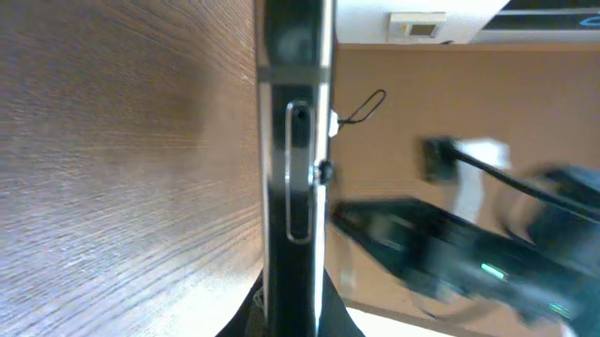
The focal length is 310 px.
Tell me how much more distant the point at (365, 298) is than the point at (18, 167). Measure in mm. Roughly is fine. about 888 mm
If I'm looking through this camera, how far away is the point at (72, 304)? Measure in mm. Roughly is fine. about 143 mm
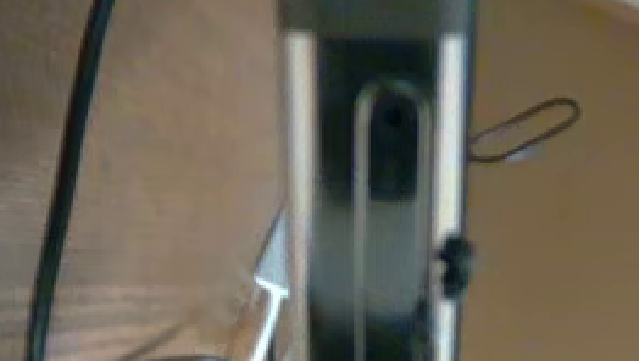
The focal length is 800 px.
Tell me how much more distant the point at (628, 310) is than the point at (84, 42). Measure in mm. Roughly is fine. about 631 mm
If I'm looking through this camera, how far away is the point at (86, 54)? Measure in mm. Roughly is fine. about 222 mm
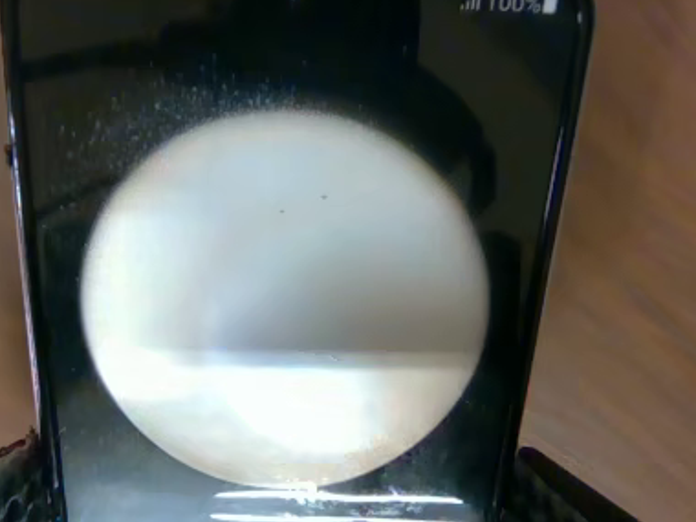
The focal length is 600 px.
If I'm looking through this camera, how far away is the point at (196, 286)? Measure in mm. Roughly is fine. about 71 mm
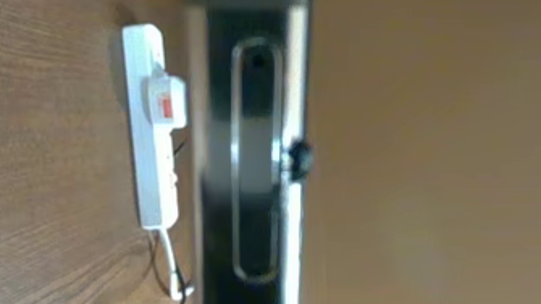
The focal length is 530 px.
If I'm looking through this camera, how far away is the point at (41, 280)? Measure in mm. Roughly is fine. about 335 mm
